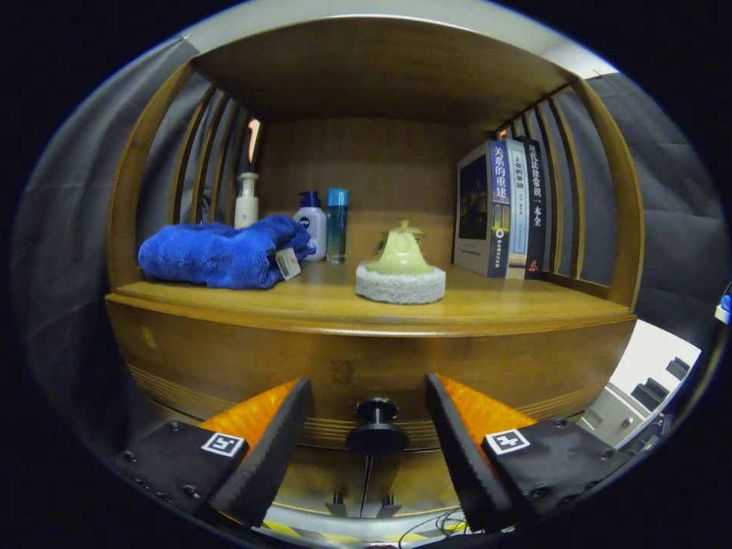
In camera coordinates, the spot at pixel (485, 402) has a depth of 9.8 centimeters.
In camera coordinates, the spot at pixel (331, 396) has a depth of 14.1 centimeters.
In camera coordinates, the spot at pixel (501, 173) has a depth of 29.4 centimeters.
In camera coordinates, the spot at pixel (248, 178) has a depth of 37.3 centimeters.
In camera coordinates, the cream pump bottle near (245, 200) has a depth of 38.1 centimeters.
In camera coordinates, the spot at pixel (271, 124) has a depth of 43.4 centimeters.
